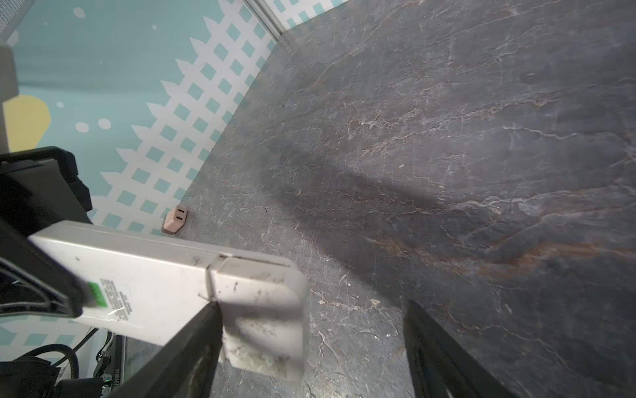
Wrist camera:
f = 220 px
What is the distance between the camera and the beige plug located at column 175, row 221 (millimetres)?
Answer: 447 mm.
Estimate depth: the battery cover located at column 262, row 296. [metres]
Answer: 0.086 m.
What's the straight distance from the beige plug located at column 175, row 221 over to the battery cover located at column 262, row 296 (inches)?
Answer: 17.6 in.
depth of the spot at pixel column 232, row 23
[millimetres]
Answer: 566 mm.
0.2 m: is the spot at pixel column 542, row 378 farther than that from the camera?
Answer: No.
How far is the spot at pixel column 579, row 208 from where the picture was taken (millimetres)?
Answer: 119 mm.
